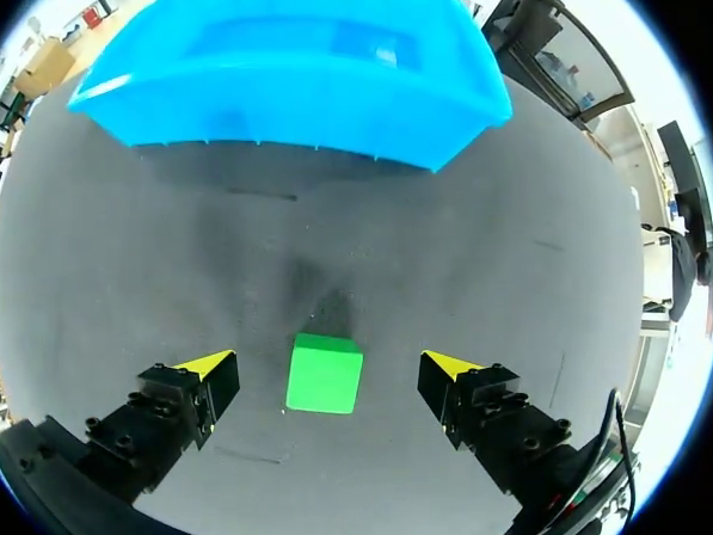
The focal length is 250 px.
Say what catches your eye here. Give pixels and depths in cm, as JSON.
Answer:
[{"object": "green cube", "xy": [324, 376], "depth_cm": 9.4}]

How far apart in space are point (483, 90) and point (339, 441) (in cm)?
18.7

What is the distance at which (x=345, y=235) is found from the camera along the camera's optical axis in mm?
128

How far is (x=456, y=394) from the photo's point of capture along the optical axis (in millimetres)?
75

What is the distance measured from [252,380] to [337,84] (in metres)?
0.142

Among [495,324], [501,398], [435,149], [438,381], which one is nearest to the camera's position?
[501,398]

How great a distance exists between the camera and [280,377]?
11.8 centimetres

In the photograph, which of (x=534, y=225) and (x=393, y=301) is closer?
(x=393, y=301)

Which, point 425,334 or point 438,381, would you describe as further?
point 425,334

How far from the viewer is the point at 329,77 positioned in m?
0.072

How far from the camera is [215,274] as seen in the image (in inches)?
4.55

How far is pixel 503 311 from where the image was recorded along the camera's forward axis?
14.1cm

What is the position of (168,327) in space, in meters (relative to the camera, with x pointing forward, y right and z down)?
(0.108, -0.102, 0.034)

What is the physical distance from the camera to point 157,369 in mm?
59

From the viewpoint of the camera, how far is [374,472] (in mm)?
121

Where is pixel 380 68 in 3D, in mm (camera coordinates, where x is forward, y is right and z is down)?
(64, 9, -65)

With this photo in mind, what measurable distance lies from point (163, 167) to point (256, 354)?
12.5 centimetres

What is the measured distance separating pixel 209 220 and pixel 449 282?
0.136 m
